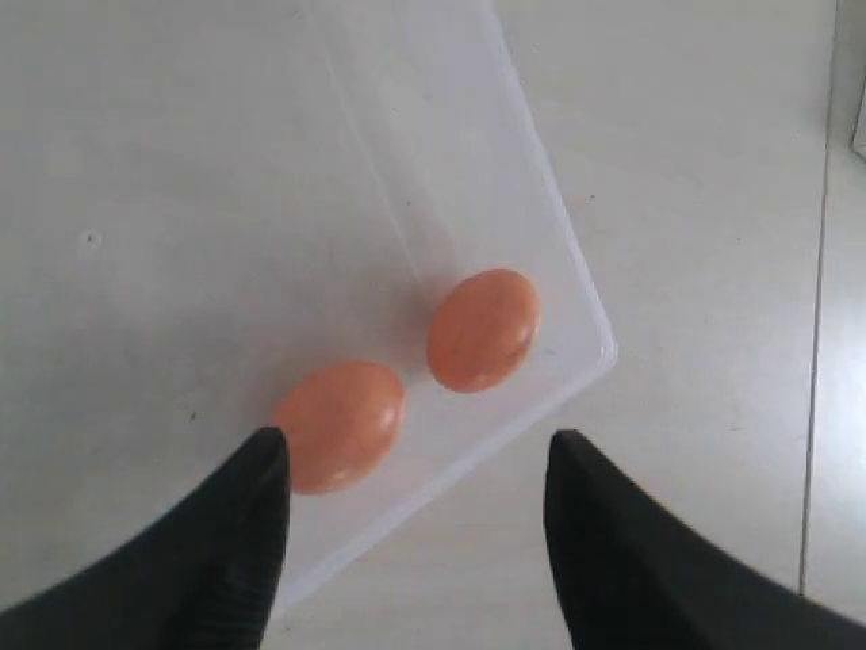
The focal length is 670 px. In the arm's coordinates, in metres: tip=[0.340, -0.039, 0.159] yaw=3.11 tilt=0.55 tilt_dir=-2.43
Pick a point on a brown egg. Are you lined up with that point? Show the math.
Brown egg: pixel (338, 419)
Where the gripper would land: (250, 374)
Gap right in the image: about 0.023 m
Gap up in the image: about -0.012 m
Image right, in the arm's axes = (cos(yaw), sin(yaw)) = (cos(3.11), sin(3.11)) = (-1.000, 0.032)
Image up, in the arm's axes = (-sin(yaw), cos(yaw)) = (-0.032, -1.000)
Move = gap right * image right + gap up * image up = 0.023 * (-1.000, 0.032) + (-0.012) * (-0.032, -1.000) = (-0.023, 0.013) m
Goal = tip + move = (0.340, -0.039) + (-0.023, 0.013) = (0.317, -0.026) m
Length of the move = sqrt((-0.023)^2 + 0.013^2) = 0.026 m
Lined up (within 0.02 m)? 0.026 >= 0.02, so no
